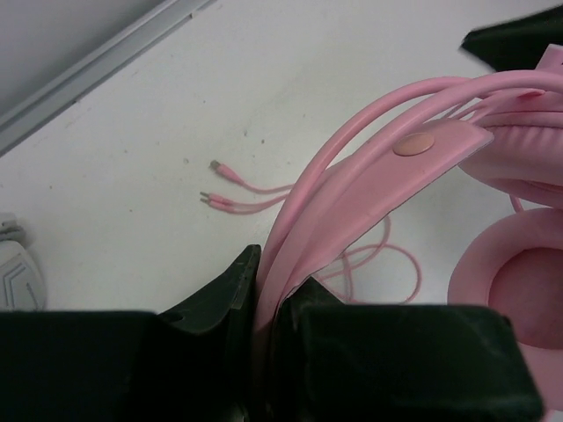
Query: If I'm looking through this camera, how far away is the point at (195, 76)? Don't use digits.
Result: forty-eight centimetres
Query: Report the depth value at the point at (226, 253). Don't use digits.
Result: forty-six centimetres
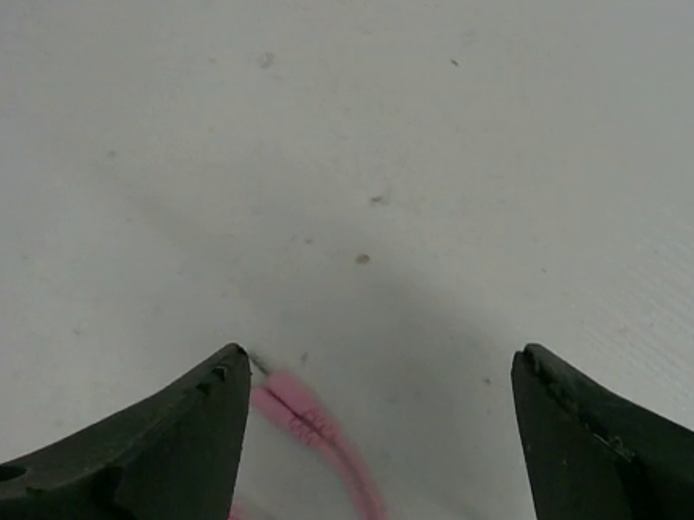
Query: If I'm looking through this camera, how far away is the point at (528, 462)? Don't use digits.
Result: thirteen centimetres
Query: Report the depth value at the point at (272, 354). Don't use digits.
Result: twenty-five centimetres
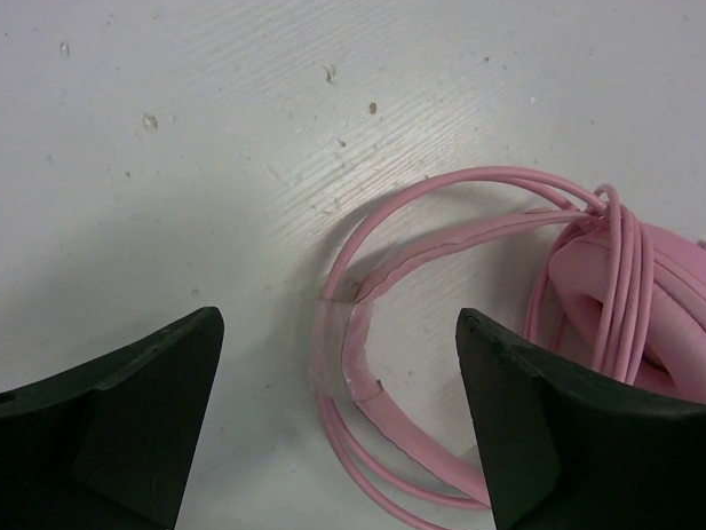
Query: If I'm looking through this camera, how far away is the point at (251, 7)? Don't use digits.
Result: twenty-one centimetres
Query: Report the depth value at the point at (390, 28). Don't use digits.
Result: twenty-three centimetres
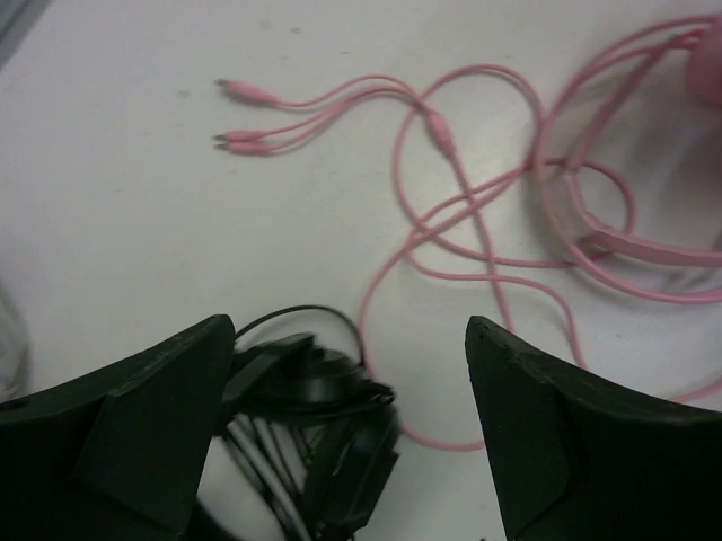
Query: If I'm looking through this camera, how far away is the point at (82, 486)? Don't use digits.
Result: seven centimetres
Query: Report the depth value at the point at (379, 409). Don't use digits.
Result: twenty-eight centimetres
